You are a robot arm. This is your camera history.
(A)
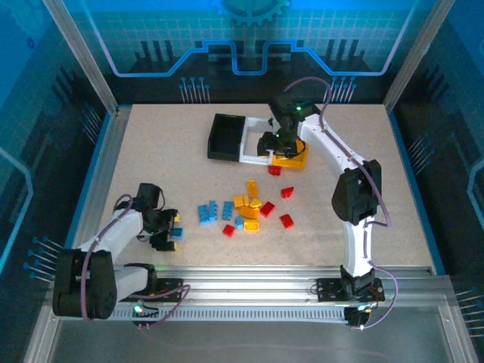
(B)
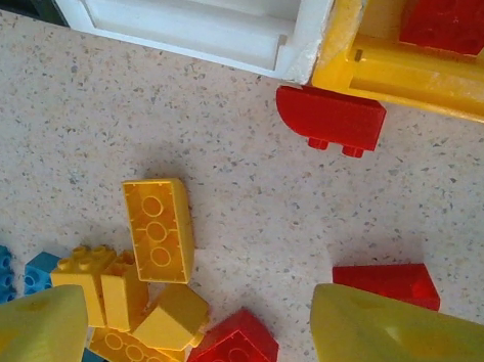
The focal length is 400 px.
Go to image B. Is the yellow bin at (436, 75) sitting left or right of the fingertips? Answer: right
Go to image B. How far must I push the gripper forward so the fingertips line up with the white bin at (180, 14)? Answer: approx. 4.4 inches
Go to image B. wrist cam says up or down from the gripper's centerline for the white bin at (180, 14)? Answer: up
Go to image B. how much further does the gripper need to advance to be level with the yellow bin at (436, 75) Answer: approx. 3.2 inches
